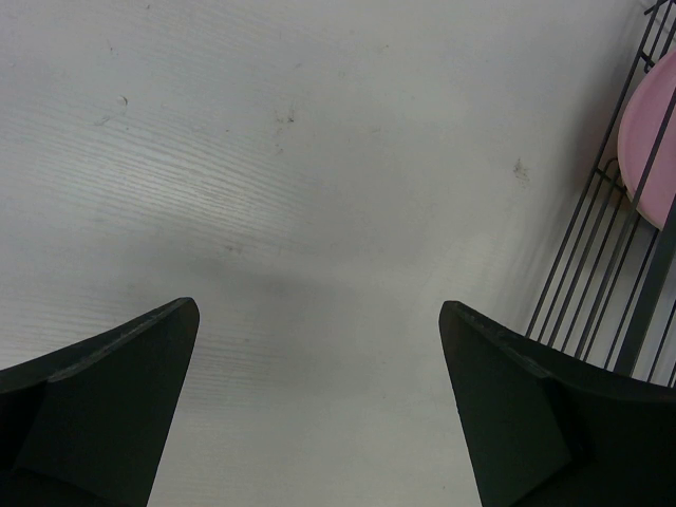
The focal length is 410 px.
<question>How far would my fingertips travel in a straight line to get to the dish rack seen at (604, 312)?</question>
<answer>~34.7 centimeters</answer>
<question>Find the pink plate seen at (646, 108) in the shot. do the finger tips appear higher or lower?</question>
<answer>lower</answer>
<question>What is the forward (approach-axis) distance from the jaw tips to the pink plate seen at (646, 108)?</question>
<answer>~22.7 centimeters</answer>
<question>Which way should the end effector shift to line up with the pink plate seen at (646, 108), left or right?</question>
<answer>right</answer>
